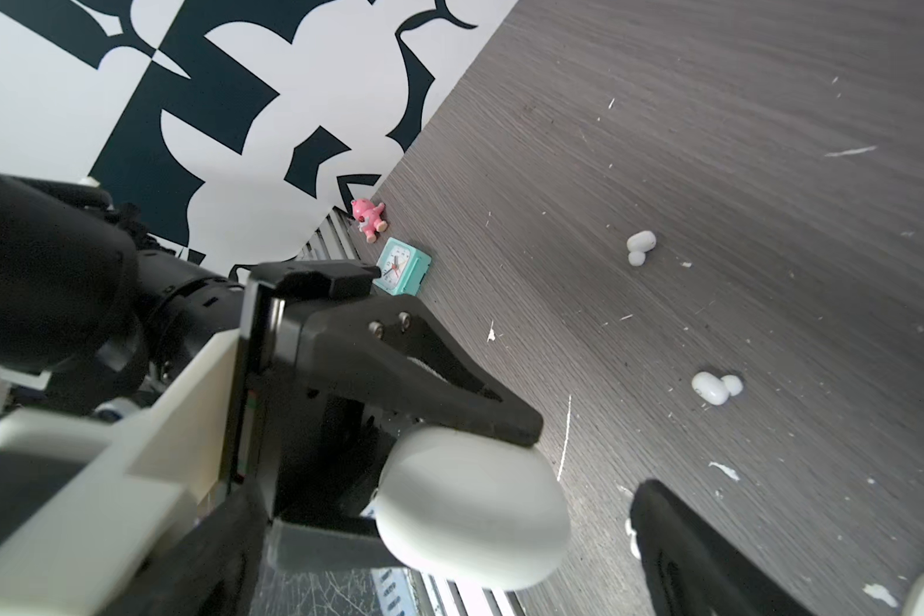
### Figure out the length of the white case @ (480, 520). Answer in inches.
My estimate is 2.2 inches.

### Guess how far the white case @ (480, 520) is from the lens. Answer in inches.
Approximately 4.2 inches.

